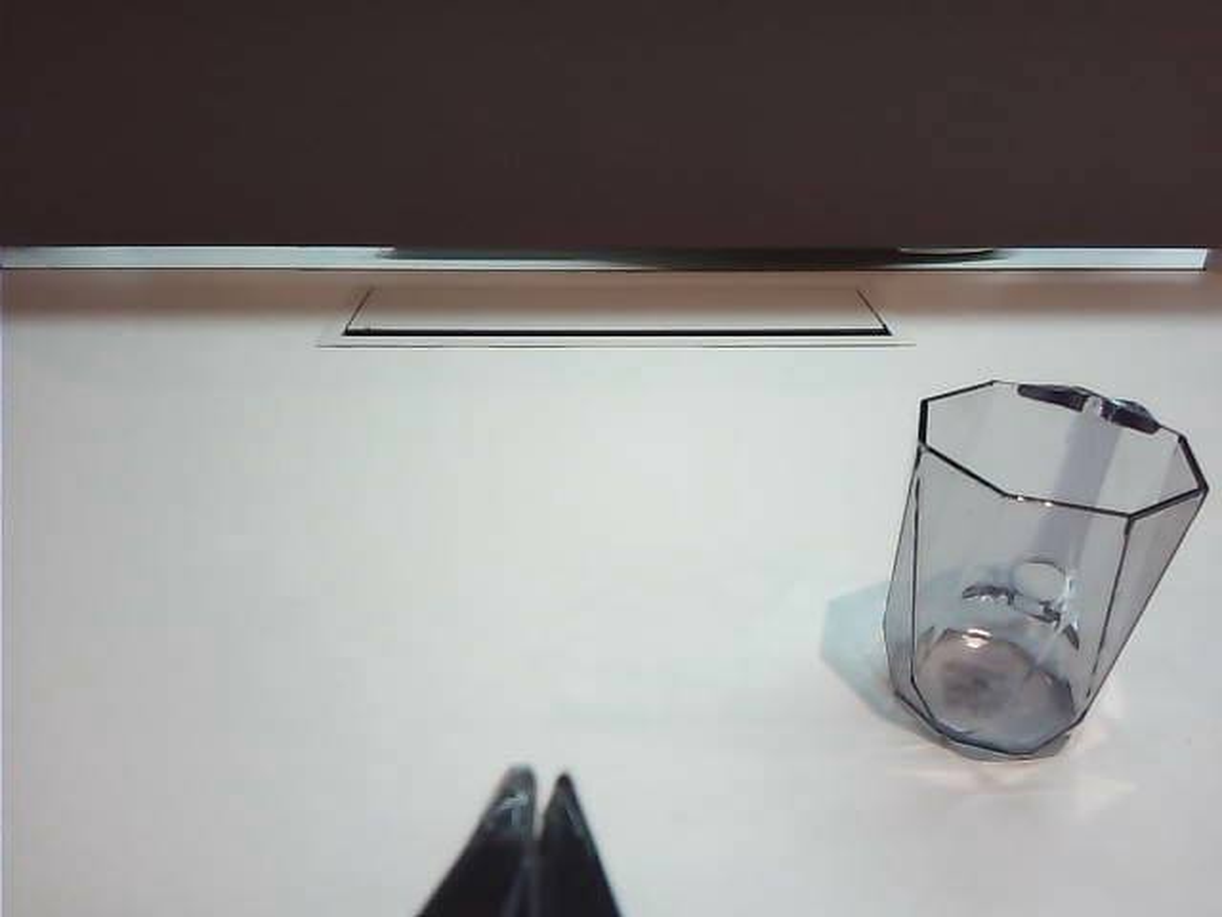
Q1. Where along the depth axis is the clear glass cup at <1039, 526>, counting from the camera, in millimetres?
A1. 238 mm

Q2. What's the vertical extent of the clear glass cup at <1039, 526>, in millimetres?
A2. 103 mm

